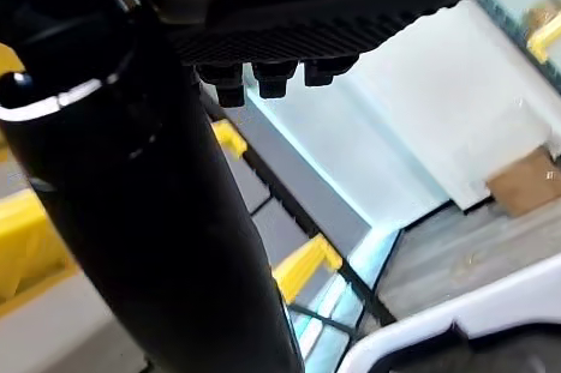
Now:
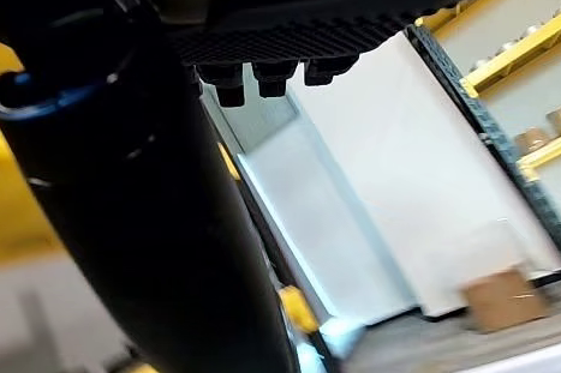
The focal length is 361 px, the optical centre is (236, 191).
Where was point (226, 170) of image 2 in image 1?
on the gripper
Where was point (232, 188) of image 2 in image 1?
on the gripper
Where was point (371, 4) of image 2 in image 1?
on the gripper
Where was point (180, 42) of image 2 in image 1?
on the gripper
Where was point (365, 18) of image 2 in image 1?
on the gripper
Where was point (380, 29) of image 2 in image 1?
on the gripper
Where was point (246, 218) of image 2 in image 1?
on the gripper
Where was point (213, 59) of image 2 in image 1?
on the gripper
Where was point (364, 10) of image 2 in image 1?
on the gripper
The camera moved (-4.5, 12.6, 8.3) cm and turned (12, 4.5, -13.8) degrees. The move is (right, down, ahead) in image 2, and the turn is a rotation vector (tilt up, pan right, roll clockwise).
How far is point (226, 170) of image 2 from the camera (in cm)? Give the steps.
Match in image 1: it moves with the camera, so can't triangulate
Depth by eye ≈ 6.3 cm
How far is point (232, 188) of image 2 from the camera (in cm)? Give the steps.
Match in image 1: it moves with the camera, so can't triangulate
Depth by eye ≈ 6.4 cm
